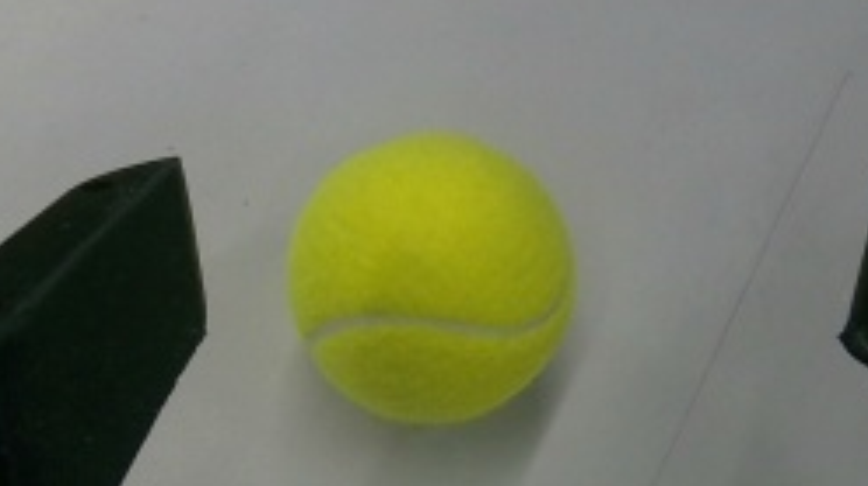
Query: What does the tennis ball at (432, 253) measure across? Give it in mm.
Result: about 61mm
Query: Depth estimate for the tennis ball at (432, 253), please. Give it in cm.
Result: about 14.8cm
